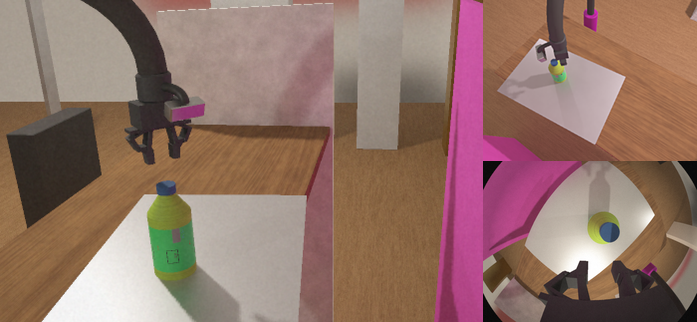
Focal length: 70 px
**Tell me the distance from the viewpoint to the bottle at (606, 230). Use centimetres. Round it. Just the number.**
10

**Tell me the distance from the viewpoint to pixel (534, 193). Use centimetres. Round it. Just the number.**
39

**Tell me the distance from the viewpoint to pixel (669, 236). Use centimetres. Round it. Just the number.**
100

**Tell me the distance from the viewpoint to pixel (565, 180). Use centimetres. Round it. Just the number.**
19

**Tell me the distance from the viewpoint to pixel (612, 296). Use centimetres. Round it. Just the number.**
164

